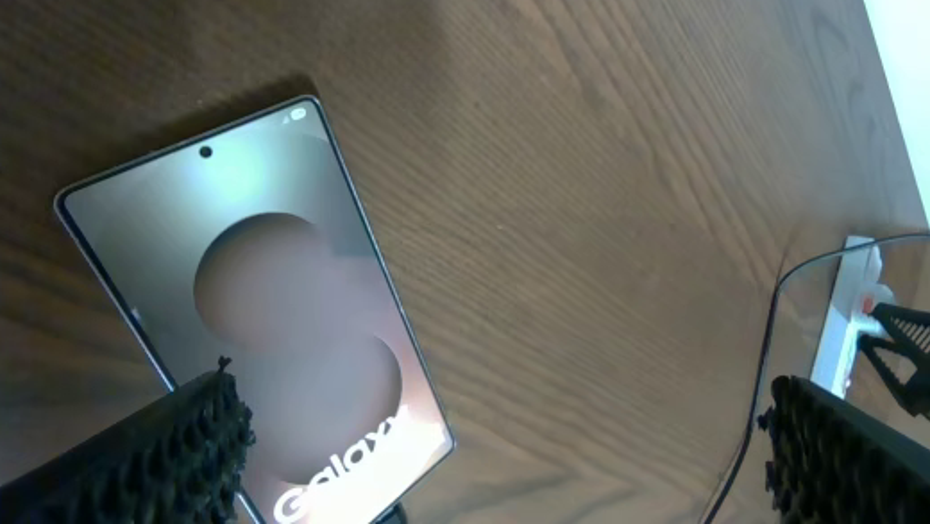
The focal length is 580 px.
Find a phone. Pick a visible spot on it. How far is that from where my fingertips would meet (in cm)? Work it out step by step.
Where the fingertips would meet: at (515, 408), depth ~ 9.5 cm
Phone: at (220, 228), depth ~ 17.3 cm
Ahead = object depth - fingertip depth = 17.3 - 9.5 = 7.8 cm
Right of the fingertips ~ -8.9 cm
Down from the fingertips ~ -2.6 cm
Distance = sqrt(ahead**2 + right**2 + down**2) = sqrt(7.8**2 + (-8.9)**2 + (-2.6)**2) = 12.1 cm
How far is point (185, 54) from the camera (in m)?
0.17
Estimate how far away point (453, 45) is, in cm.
24.0
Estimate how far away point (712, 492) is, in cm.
47.5
